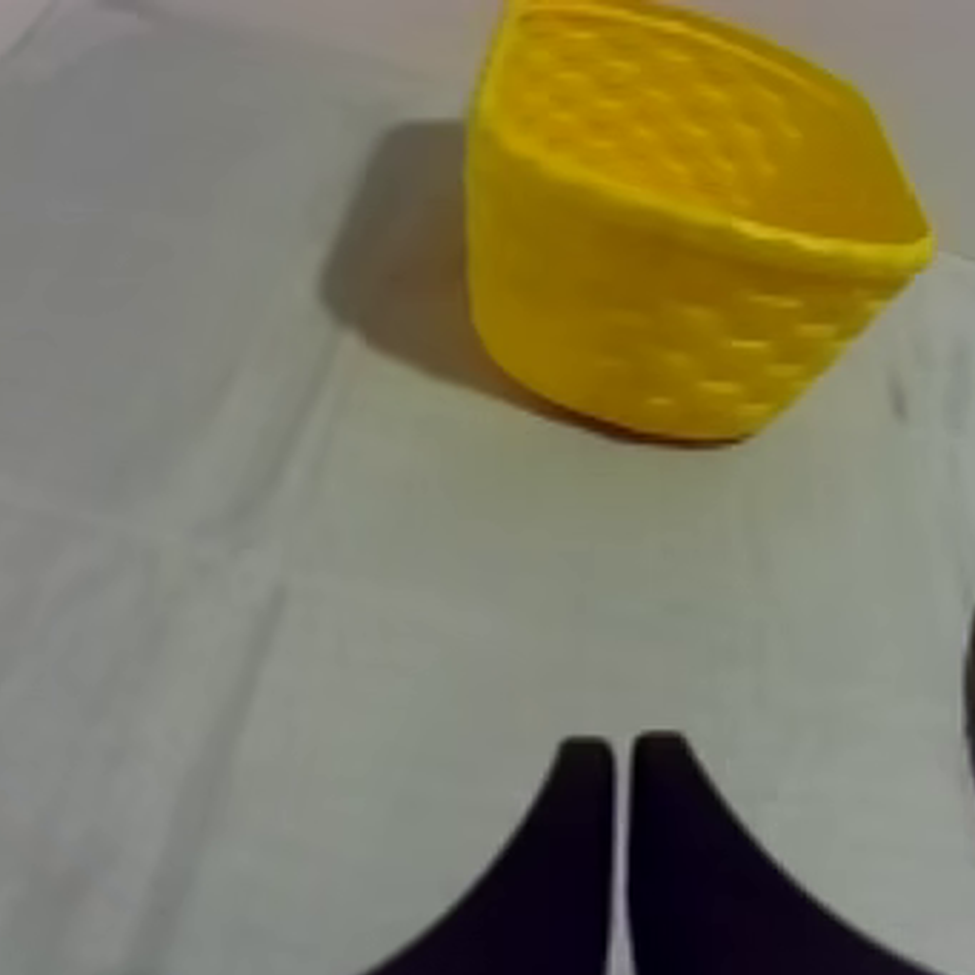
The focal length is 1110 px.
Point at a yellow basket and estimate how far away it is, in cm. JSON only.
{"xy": [699, 230], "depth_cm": 36.9}
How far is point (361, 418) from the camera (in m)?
0.418
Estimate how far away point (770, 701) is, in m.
0.381
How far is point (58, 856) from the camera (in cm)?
26.6
